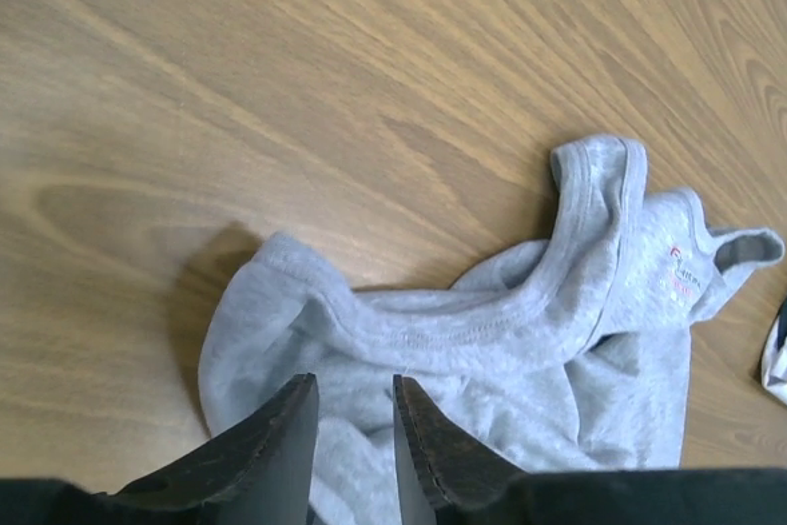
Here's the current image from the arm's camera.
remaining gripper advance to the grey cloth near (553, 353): 6 centimeters
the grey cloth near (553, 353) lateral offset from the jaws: 9 centimeters to the right
